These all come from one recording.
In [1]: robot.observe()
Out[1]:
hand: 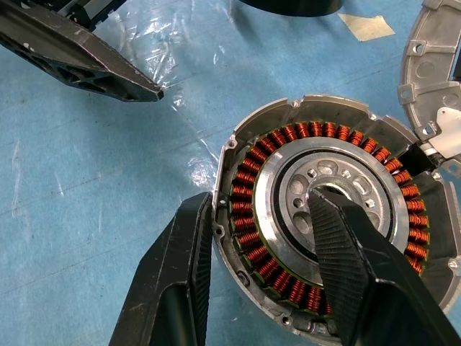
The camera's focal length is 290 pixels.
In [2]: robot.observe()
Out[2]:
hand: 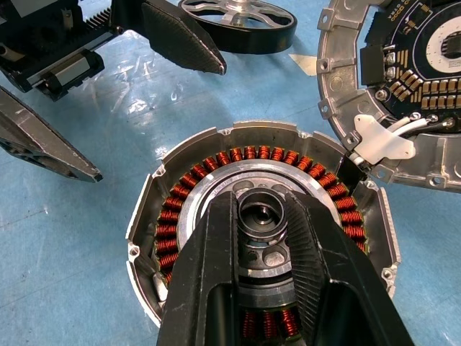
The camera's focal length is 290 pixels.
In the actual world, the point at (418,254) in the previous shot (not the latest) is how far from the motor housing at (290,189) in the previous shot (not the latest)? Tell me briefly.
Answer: Straight line: 0.048 meters.
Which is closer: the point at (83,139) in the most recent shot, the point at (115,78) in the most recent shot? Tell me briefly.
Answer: Going with the point at (83,139) in the most recent shot.
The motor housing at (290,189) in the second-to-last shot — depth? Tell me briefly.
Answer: The motor housing at (290,189) in the second-to-last shot sits about 0.104 meters away.
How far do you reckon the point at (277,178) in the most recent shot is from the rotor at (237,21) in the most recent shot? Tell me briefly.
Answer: My estimate is 0.140 meters.
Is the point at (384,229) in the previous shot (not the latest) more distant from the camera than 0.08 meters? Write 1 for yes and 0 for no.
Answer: 1
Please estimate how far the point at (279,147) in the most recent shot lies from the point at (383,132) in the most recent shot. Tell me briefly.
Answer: It comes to 0.043 meters.
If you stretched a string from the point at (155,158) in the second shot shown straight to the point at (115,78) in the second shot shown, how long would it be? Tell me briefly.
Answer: roughly 0.089 meters
